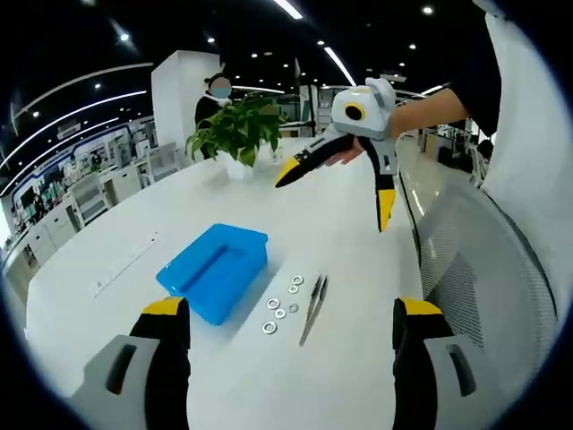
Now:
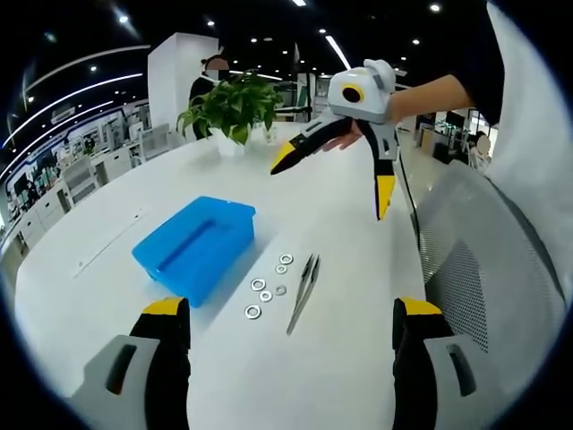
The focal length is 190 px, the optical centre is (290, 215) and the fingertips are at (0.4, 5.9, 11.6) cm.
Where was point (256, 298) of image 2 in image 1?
[272, 316]
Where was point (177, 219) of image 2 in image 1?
[195, 246]
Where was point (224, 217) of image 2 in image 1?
[238, 243]
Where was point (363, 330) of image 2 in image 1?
[367, 341]
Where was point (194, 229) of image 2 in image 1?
[211, 255]
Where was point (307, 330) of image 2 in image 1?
[317, 343]
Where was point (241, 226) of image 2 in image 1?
[254, 252]
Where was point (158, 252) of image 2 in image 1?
[180, 276]
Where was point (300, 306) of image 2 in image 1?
[310, 322]
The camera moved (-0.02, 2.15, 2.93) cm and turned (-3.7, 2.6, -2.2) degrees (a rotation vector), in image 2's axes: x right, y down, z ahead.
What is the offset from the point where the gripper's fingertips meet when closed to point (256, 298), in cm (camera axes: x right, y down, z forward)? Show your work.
Same point in image 1: (272, 316)
Lens distortion: small
With the camera's turn undone = (272, 316) rotated by (3.7, -2.6, 2.2) degrees = (260, 300)
Shift in x = 260 - 256 = 4 px, too small to triangulate
Depth ≈ 20.9 cm
Right of the camera ≈ -4.0 cm
Down from the camera ≈ 10.0 cm
From the fingertips = (right, down, depth) - fingertips = (-4.0, 10.0, 20.9) - (0.4, 5.9, 11.6) = (-4.4, 4.1, 9.3) cm
Between the fingers? no
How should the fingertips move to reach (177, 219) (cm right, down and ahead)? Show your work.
Same point in image 1: (195, 246)
Lens distortion: too large to triangulate
Depth ≈ 26.9 cm
Right of the camera ≈ -18.3 cm
Down from the camera ≈ 0.7 cm
From the fingertips = (right, down, depth) - fingertips = (-18.3, 0.7, 26.9) - (0.4, 5.9, 11.6) = (-18.7, -5.2, 15.3) cm
Between the fingers? no
